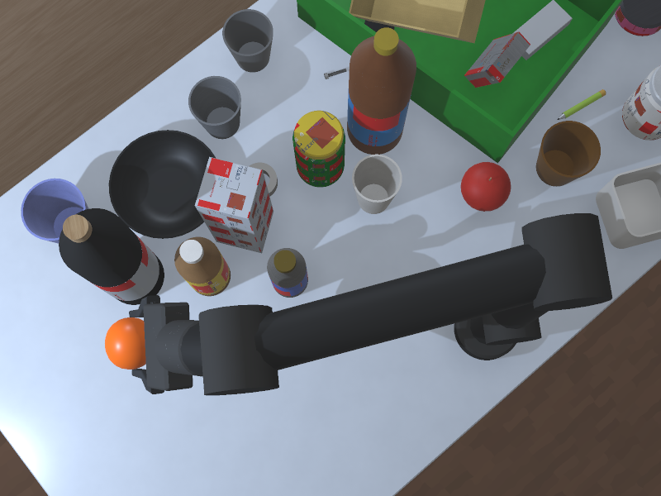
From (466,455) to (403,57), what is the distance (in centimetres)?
117.1

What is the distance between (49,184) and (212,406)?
0.40m

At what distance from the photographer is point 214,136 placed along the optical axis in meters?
1.35

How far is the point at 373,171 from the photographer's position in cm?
129.3

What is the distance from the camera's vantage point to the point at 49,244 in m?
1.32

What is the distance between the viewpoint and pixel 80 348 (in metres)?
1.29

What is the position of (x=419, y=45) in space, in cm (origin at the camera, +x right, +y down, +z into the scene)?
(14.2, -32.4, 139.0)

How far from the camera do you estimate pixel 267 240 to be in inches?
52.15

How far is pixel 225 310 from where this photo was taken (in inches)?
31.72

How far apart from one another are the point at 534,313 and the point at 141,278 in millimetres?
543

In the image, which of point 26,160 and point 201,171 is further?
point 26,160

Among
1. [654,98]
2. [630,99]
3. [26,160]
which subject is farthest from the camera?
[26,160]

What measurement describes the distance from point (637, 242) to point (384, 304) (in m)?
0.65

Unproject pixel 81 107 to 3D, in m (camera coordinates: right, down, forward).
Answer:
(-0.545, -0.308, 1.896)

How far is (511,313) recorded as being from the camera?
39.03 inches

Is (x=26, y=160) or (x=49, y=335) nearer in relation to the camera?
(x=49, y=335)

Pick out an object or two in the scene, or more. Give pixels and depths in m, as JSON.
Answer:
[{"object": "box", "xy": [497, 59], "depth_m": 1.300}]

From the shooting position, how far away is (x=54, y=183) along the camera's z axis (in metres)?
1.25
